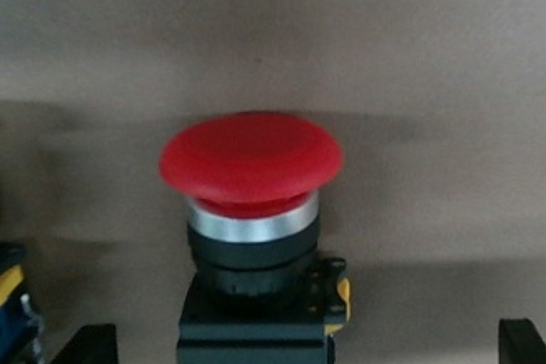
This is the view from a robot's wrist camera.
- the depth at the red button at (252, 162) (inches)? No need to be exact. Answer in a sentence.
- The z-distance from the camera to the red button at (252, 162) is 5 in.
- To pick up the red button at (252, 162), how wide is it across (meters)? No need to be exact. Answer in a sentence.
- For the red button at (252, 162), the width is 0.04 m.
